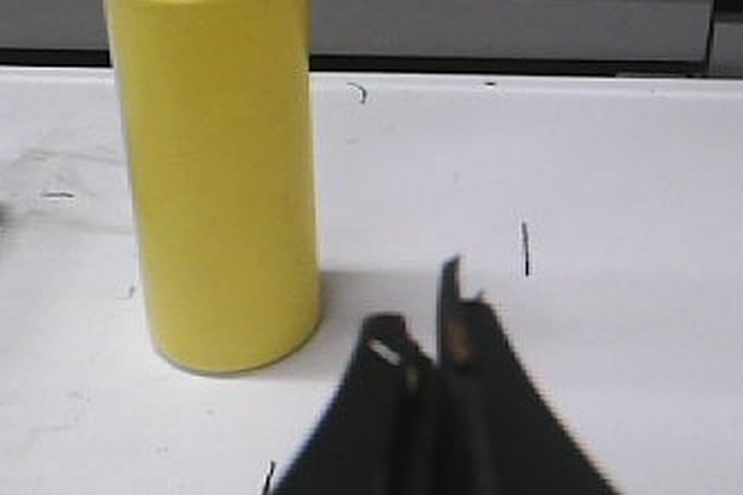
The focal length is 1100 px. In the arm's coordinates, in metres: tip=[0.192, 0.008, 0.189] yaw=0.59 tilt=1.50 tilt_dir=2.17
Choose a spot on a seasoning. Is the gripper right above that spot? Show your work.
Seasoning: at (211, 122)
Spot straight below the gripper: below the picture
Gap right in the picture ≈ -0.071 m
Gap up in the picture ≈ 0.216 m
Picture right, in the arm's axes = (cos(yaw), sin(yaw)) = (cos(0.59), sin(0.59)) = (0.831, 0.556)
Picture up, in the arm's axes = (-sin(yaw), cos(yaw)) = (-0.556, 0.831)
Move = gap right × picture right + gap up × picture up = -0.071 × (0.831, 0.556) + 0.216 × (-0.556, 0.831) = (-0.179, 0.140) m
New position = tip + move = (0.192, 0.008) + (-0.179, 0.140) = (0.013, 0.148) m
Distance to move = √((-0.179)² + 0.140²) = 0.227 m
Lined up (within 0.02 m)? 0.227 ≥ 0.02, so no
